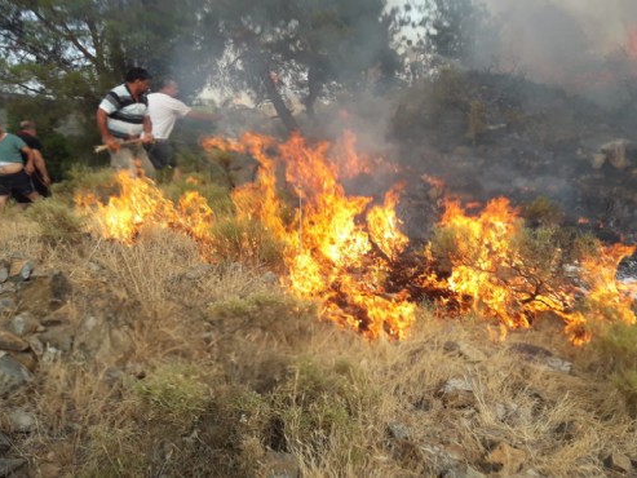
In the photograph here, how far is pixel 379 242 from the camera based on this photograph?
19.4 feet

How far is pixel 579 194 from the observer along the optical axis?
867cm

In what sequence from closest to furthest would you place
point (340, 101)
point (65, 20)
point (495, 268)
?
point (495, 268)
point (65, 20)
point (340, 101)

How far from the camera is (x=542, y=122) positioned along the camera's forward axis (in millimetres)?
11952

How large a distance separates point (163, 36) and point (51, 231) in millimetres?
7050

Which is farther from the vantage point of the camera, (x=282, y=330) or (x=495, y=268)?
(x=495, y=268)

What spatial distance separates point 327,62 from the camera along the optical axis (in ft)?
39.4

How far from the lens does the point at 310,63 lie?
39.5 ft

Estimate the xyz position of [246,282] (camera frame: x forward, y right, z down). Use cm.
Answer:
(443, -66, 40)

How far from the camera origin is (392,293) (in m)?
4.84

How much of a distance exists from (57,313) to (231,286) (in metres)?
1.32

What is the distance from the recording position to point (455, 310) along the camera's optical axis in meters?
4.63

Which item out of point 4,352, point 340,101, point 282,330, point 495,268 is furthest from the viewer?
point 340,101

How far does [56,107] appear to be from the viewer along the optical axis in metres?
10.6

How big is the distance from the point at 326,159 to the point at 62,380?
26.3ft

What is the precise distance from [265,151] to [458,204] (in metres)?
5.15

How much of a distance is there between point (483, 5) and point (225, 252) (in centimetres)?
1789

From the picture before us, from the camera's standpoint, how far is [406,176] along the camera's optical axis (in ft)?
31.9

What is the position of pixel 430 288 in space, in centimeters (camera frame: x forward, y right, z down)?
(492, 121, 53)

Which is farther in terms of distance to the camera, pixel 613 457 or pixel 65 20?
pixel 65 20

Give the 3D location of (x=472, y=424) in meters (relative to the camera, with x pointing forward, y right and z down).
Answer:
(2.97, 1.00, 1.21)

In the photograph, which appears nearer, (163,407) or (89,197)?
(163,407)

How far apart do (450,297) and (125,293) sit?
3043mm
